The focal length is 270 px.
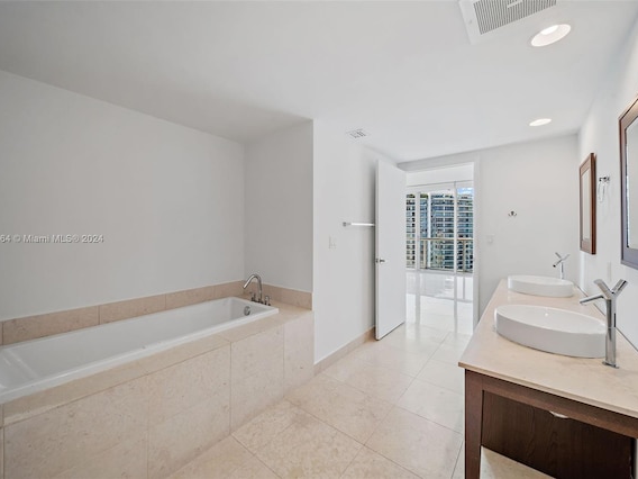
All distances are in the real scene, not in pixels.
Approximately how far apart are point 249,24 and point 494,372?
1.83m

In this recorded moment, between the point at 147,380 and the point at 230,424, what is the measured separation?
2.15 feet

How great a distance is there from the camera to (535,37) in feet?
4.37

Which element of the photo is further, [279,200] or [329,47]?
[279,200]

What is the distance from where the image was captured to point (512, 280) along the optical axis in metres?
2.29

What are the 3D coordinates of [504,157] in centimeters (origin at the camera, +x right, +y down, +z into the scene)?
(211, -93, 304)

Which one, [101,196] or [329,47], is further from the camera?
[101,196]

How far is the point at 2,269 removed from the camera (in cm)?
162

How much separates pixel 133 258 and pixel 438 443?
2.52 m

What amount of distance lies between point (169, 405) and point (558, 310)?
2246 mm

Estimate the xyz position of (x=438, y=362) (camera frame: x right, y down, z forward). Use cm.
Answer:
(116, 119, 258)

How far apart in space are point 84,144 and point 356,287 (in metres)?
2.60

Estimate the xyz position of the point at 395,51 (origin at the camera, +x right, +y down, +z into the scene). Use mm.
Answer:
(411, -1005, 1426)

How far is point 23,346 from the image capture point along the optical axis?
1.60 meters

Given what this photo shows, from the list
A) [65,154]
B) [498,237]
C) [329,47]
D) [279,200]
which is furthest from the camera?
[498,237]

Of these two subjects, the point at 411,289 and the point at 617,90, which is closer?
the point at 617,90

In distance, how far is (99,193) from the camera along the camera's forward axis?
1.98m

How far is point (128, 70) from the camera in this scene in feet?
5.26

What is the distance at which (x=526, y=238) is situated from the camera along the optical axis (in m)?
2.93

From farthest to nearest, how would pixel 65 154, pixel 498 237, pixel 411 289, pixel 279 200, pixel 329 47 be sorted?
1. pixel 411 289
2. pixel 498 237
3. pixel 279 200
4. pixel 65 154
5. pixel 329 47

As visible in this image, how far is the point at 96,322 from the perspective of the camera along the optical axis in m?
1.94

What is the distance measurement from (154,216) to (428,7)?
233 cm

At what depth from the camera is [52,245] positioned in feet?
5.87
